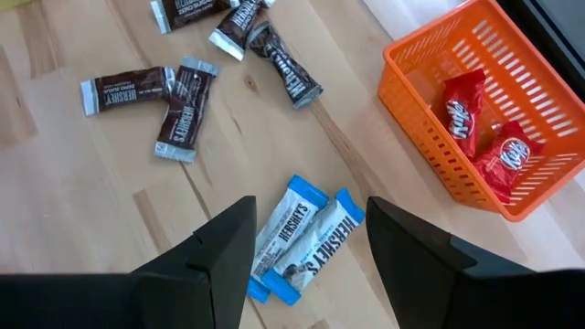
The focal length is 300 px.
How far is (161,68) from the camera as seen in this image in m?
0.247

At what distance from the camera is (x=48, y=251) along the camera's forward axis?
218mm

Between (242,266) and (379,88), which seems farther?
(379,88)

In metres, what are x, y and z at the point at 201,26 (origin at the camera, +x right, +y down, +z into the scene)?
(-0.082, -0.127, 0.272)

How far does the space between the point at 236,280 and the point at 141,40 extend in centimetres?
26.3

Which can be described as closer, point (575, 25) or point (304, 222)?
point (304, 222)

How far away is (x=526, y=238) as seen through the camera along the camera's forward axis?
256mm

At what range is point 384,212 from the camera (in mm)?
92

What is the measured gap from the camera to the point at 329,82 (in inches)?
10.69

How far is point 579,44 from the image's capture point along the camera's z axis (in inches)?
11.39

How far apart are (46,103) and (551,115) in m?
0.419

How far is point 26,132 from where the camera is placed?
0.236 metres

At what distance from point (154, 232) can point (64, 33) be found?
195 mm

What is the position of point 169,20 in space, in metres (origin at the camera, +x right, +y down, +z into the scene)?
(-0.109, -0.129, 0.265)

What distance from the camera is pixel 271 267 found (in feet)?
0.724

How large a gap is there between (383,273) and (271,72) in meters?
0.215

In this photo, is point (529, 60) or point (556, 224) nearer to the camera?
point (529, 60)

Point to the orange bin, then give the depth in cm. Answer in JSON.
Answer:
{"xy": [439, 37], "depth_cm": 25.0}
